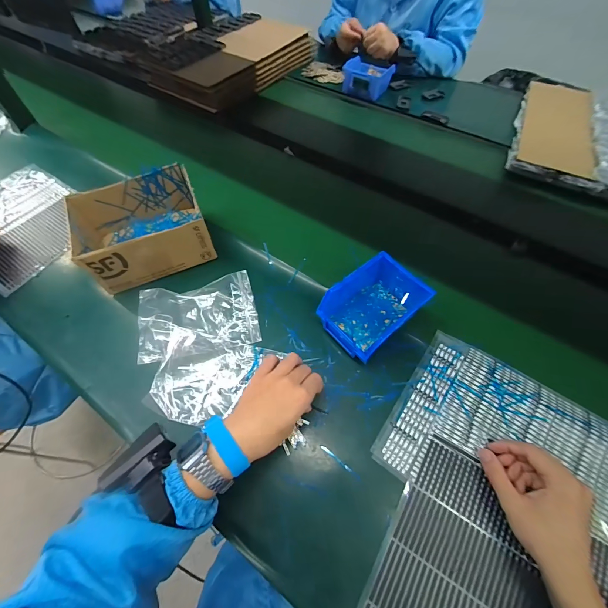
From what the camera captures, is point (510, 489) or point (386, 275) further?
point (386, 275)

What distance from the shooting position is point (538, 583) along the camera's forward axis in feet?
1.050

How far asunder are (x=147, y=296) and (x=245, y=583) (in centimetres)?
45.4

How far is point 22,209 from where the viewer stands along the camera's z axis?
631 millimetres

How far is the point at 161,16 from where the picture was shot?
44.88 inches

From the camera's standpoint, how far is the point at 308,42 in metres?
1.003

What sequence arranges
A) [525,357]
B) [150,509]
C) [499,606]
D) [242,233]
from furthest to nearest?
[525,357] → [242,233] → [499,606] → [150,509]

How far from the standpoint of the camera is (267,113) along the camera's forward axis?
3.339 ft

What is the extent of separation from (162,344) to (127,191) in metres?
0.284

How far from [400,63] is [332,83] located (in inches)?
8.34

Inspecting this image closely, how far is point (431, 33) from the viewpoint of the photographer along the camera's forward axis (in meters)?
0.959

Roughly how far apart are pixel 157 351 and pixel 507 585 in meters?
0.524

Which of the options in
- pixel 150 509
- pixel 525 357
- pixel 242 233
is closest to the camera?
pixel 150 509

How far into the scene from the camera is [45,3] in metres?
1.008

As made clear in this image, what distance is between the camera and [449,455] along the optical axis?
38.3 cm

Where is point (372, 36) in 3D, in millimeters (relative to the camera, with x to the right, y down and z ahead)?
(205, -798, 882)

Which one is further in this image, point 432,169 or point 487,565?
point 432,169

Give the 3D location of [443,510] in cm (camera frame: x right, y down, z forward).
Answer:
(16.8, 24.9, 35.5)

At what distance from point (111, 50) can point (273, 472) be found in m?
1.451

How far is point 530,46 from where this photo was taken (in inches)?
46.50

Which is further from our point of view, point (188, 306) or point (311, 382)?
point (188, 306)

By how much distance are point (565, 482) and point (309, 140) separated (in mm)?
1078

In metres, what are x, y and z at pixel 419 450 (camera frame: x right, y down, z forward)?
(0.151, 0.191, 0.385)
